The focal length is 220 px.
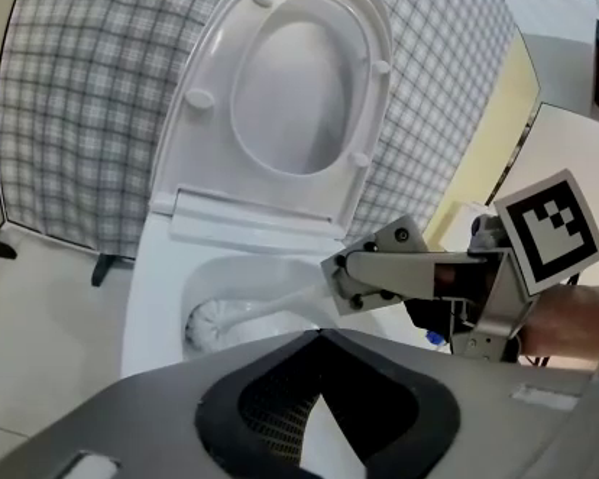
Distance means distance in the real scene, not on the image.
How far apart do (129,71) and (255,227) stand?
524 mm

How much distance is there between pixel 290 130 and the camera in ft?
1.25

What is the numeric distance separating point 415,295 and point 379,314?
19.2 centimetres

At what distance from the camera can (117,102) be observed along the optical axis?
0.41m

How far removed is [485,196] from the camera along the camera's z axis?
1286 millimetres

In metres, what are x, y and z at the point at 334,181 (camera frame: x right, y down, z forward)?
(0.069, -0.113, 0.413)

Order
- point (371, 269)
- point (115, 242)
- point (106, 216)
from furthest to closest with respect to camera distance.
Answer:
point (115, 242) > point (106, 216) > point (371, 269)

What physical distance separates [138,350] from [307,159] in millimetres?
403

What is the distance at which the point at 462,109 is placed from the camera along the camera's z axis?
765 millimetres

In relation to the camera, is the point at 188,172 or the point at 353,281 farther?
the point at 188,172

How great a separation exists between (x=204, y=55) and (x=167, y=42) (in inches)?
12.60

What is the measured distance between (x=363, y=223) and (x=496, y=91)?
1.09 meters

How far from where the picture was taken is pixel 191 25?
35.1cm

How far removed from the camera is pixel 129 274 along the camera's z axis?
2.121 ft

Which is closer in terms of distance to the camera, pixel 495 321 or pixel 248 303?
pixel 495 321

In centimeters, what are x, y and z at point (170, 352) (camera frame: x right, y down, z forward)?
(-11.3, 10.1, 16.9)

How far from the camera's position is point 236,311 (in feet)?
1.29

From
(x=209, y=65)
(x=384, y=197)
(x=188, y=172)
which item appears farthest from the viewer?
(x=384, y=197)

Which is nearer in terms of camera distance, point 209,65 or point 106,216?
point 209,65

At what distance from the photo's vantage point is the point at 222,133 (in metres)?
0.29

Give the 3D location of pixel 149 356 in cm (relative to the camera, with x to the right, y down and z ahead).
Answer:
(-12.5, 10.1, 15.6)

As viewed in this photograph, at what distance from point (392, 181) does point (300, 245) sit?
0.67 meters

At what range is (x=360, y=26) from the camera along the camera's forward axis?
27.3 centimetres
